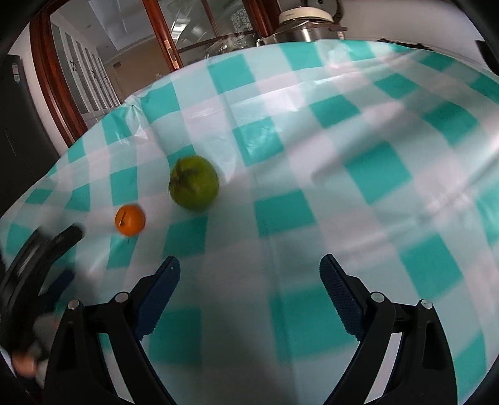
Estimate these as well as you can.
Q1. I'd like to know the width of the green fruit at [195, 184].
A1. 5.8 cm

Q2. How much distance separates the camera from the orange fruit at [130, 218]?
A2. 22.1 cm

